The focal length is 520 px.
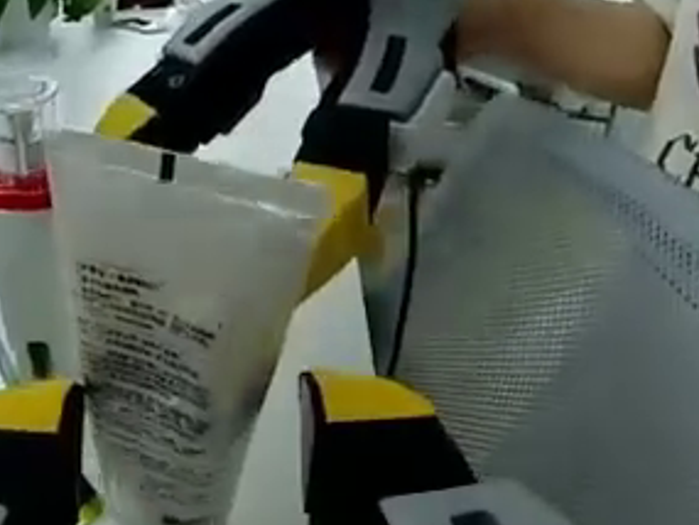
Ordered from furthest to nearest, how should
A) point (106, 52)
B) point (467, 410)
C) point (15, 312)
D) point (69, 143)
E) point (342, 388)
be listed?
point (106, 52) > point (467, 410) > point (15, 312) > point (342, 388) > point (69, 143)

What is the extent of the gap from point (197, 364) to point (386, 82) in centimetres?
9.3

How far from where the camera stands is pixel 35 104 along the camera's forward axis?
0.551 ft

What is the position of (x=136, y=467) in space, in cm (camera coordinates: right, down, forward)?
(-5.8, 6.5, 14.0)

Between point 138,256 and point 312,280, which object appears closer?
point 138,256

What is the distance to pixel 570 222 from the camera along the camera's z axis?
269 millimetres

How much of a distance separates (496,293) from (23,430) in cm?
25.4

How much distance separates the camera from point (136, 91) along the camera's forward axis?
0.511ft

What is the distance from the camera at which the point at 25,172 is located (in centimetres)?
17.7

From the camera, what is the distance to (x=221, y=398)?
0.12 meters

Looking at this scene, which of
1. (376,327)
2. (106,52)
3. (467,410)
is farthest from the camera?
(106,52)

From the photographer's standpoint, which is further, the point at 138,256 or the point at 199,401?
the point at 199,401

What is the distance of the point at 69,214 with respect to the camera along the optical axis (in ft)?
0.31

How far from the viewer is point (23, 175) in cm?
17.6

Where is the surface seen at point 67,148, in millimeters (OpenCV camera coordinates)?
(-55, -21, 89)

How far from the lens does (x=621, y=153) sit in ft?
0.82

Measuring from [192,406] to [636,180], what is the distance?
0.23 metres

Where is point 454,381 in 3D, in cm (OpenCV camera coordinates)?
(6.3, 6.9, 29.1)

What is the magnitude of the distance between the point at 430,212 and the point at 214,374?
25.9 centimetres

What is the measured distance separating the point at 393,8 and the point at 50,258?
0.565 ft

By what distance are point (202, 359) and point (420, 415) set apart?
0.159 feet

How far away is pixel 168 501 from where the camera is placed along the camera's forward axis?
0.484 ft

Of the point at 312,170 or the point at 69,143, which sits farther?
the point at 312,170
